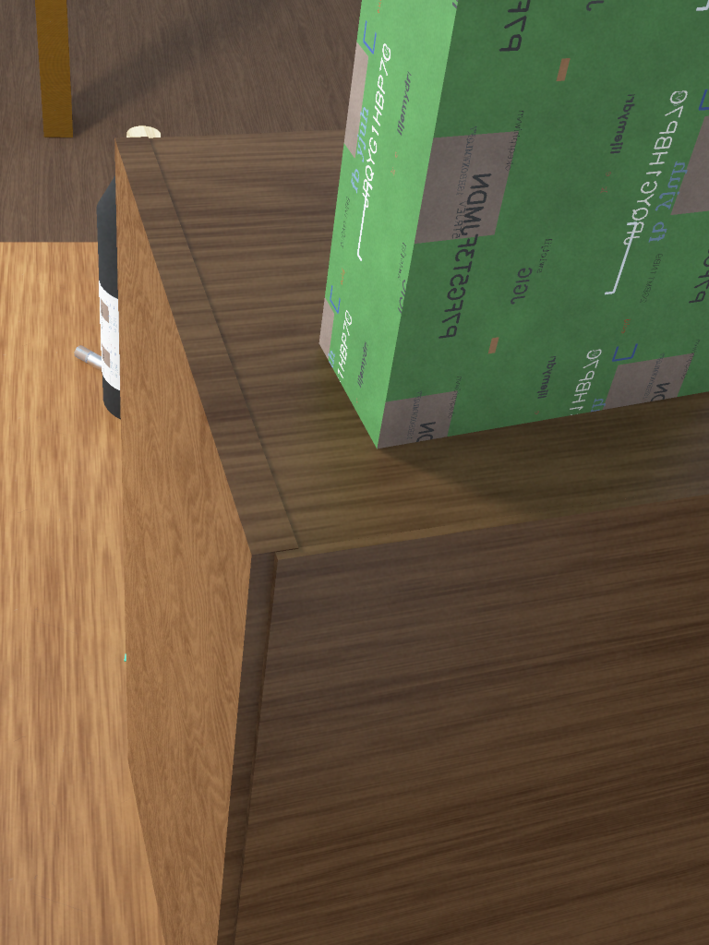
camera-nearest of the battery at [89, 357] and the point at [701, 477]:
the point at [701, 477]
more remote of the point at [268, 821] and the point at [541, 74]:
the point at [268, 821]
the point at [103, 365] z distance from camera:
122.6 centimeters
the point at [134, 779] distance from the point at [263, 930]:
35.7 centimeters
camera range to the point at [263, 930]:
59.5 centimeters
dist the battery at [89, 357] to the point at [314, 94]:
216.5 centimeters
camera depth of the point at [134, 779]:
92.9 centimeters
